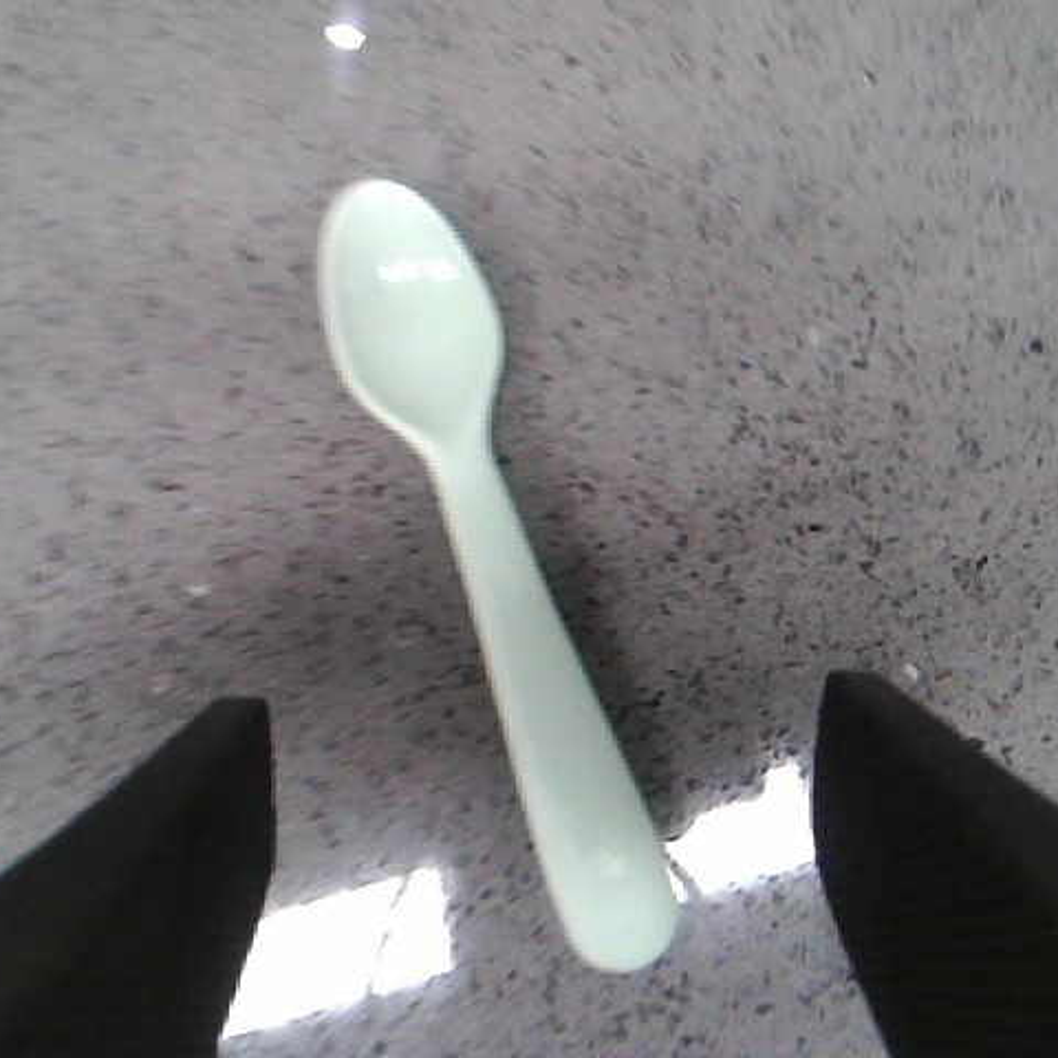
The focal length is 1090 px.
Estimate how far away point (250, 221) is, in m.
0.236
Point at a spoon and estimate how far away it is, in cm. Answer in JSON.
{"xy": [488, 565], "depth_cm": 21.6}
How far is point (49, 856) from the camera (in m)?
0.083
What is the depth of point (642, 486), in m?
0.229
